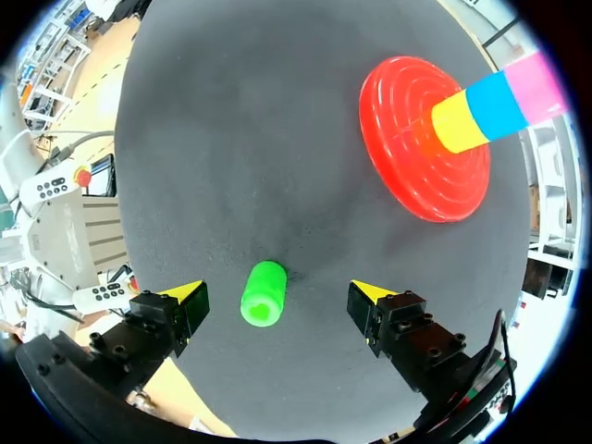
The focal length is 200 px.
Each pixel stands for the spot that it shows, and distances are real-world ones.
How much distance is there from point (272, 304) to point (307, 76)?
174 mm

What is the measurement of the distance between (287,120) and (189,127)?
0.08 m

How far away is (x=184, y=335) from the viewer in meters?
0.07

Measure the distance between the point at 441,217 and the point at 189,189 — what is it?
21.1 centimetres

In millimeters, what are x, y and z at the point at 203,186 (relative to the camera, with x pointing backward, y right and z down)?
(-145, -65, -24)

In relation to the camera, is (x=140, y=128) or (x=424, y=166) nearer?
(x=424, y=166)

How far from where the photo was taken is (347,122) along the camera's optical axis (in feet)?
0.45

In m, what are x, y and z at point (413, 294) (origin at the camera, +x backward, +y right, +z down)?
(-0.067, 0.056, 0.034)

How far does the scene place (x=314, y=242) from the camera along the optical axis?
145mm

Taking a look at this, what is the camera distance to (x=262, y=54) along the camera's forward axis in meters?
0.14

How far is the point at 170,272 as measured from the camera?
0.15 m

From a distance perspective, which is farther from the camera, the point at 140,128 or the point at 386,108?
the point at 140,128

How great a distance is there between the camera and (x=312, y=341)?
150 millimetres

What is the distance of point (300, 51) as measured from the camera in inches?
5.29

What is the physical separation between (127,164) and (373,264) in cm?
24.9

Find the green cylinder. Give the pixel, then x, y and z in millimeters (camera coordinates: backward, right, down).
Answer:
(264, 293), at (-99, -11, 42)

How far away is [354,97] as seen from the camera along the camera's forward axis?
0.14m
